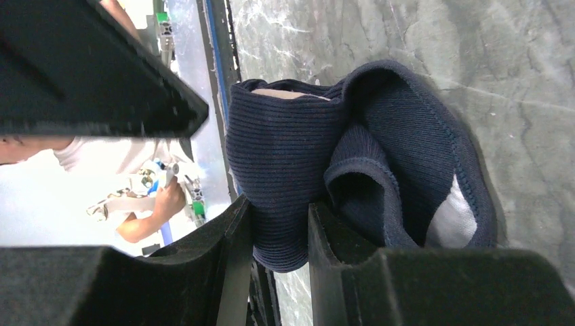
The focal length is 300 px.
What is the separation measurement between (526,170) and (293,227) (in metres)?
0.08

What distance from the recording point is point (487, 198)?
80mm

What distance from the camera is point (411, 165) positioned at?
0.10 meters

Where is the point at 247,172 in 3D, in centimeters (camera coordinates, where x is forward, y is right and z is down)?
(11.6, -1.8, 0.4)

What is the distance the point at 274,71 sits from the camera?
0.654ft

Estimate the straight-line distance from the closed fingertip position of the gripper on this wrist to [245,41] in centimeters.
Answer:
15.4

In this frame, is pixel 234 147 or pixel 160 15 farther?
pixel 160 15

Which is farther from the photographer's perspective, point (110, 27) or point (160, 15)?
point (160, 15)

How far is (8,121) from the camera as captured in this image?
68 millimetres

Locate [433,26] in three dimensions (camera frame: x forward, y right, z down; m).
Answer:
(0.088, 0.042, -0.040)

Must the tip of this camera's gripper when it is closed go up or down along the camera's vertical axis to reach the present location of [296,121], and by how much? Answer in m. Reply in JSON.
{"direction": "up", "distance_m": 0.033}

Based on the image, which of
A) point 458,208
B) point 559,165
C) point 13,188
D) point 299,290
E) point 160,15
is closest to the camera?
point 559,165

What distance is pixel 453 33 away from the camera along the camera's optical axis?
82mm

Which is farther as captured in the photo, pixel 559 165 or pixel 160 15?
pixel 160 15

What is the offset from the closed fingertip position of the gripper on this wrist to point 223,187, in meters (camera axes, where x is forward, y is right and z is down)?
(0.287, -0.097, 0.020)

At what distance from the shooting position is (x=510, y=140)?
0.243 ft

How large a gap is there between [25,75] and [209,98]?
35.7 centimetres

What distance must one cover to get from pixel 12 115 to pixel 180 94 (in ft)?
0.12

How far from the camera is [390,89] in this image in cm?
10.3

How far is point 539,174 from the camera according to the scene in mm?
70

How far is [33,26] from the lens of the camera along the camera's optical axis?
68 millimetres

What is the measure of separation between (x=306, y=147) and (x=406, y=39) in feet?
0.17

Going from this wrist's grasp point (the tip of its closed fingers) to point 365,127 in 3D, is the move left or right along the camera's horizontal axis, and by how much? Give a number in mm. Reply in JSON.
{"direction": "right", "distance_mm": 35}

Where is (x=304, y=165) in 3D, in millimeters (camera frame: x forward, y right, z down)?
(115, 5, 1)

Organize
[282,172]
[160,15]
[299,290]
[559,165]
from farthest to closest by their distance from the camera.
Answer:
[160,15] > [299,290] > [282,172] > [559,165]
